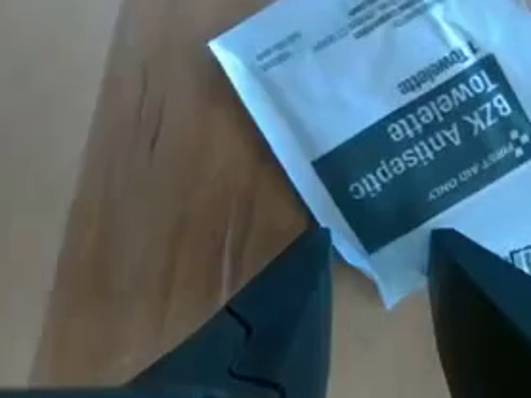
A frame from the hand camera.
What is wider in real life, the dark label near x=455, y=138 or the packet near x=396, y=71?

the packet

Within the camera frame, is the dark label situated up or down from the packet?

down

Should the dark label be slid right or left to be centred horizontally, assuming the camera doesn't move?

left

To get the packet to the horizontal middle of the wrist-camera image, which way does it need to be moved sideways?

left

